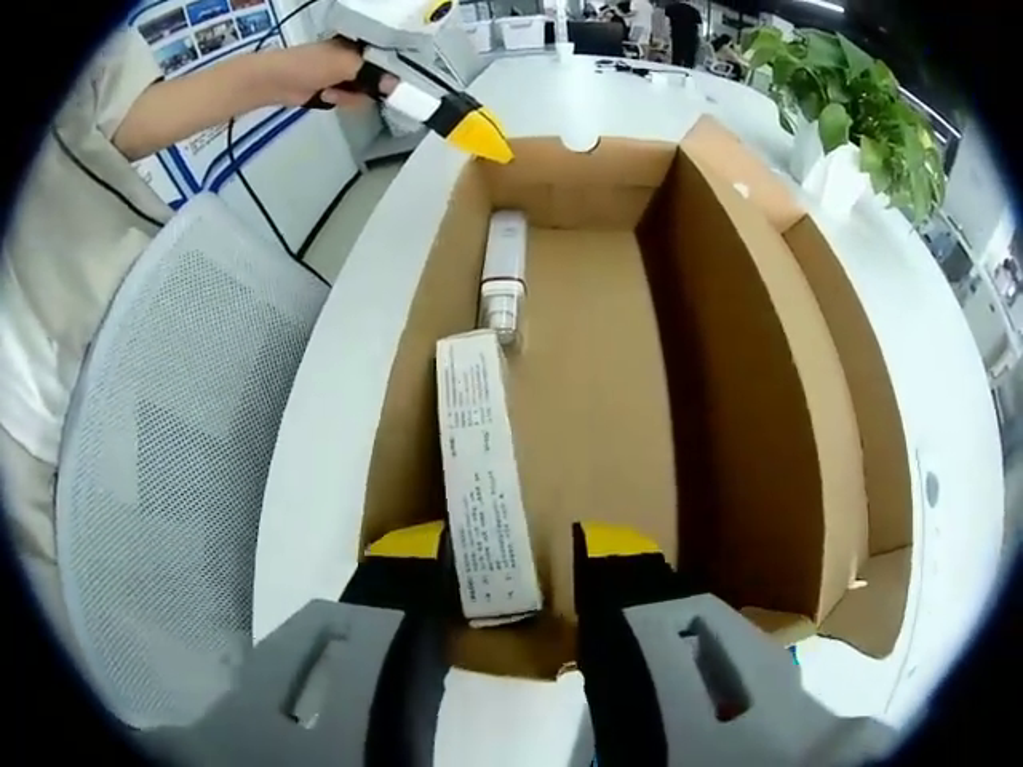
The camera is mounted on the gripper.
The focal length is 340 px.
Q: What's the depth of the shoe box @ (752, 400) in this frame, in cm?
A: 12.5 centimeters
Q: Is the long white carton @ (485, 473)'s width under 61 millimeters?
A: Yes
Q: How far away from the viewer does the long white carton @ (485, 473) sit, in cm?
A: 11.7 centimeters
